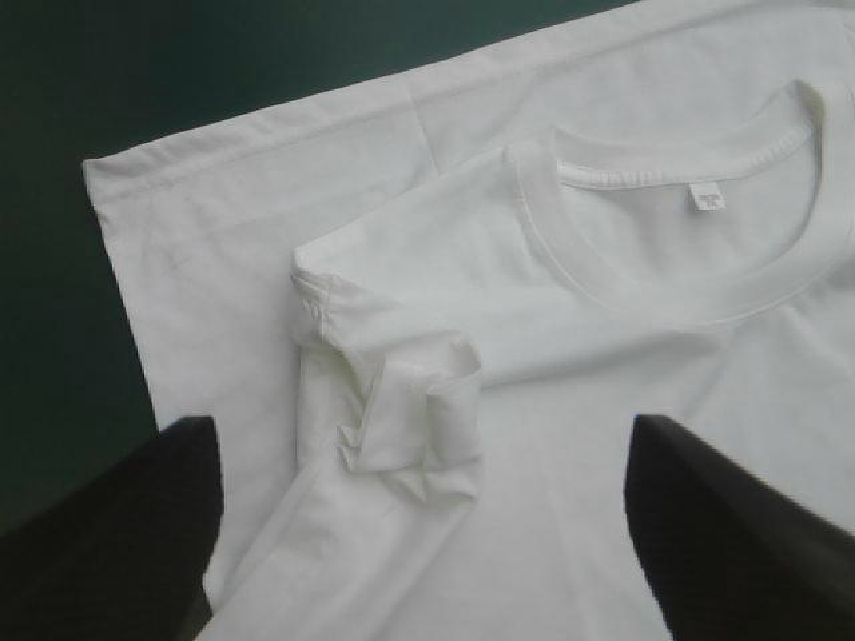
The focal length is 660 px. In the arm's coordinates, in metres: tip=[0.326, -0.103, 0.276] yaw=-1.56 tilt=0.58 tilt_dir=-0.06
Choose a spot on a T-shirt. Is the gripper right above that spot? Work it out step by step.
T-shirt: pixel (571, 286)
Where the gripper would land: (409, 443)
Offset right in the picture: about 0.084 m
Offset up in the picture: about 0.075 m
Picture right, in the arm's axes = (cos(yaw), sin(yaw)) = (cos(-1.56), sin(-1.56)) = (0.011, -1.000)
Picture up, in the arm's axes = (-sin(yaw), cos(yaw)) = (1.000, 0.011)
Move = offset right * picture right + offset up * picture up = 0.084 * (0.011, -1.000) + 0.075 * (1.000, 0.011) = (0.076, -0.083) m
Target = tip + move = (0.326, -0.103) + (0.076, -0.083) = (0.402, -0.186) m
Distance to move = sqrt(0.076^2 + (-0.083)^2) = 0.113 m
Lined up (within 0.02 m)? 0.113 >= 0.02, so no
